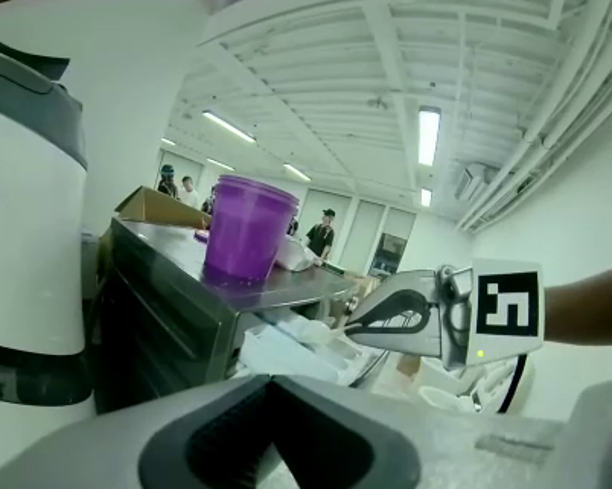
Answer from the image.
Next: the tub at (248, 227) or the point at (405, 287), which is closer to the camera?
The point at (405, 287)
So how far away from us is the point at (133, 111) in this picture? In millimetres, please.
About 1109 millimetres
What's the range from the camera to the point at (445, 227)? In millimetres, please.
About 4513 millimetres
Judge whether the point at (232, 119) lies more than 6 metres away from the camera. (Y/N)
N
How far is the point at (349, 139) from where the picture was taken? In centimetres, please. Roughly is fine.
About 364 centimetres
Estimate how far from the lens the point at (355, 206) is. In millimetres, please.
About 5051 millimetres
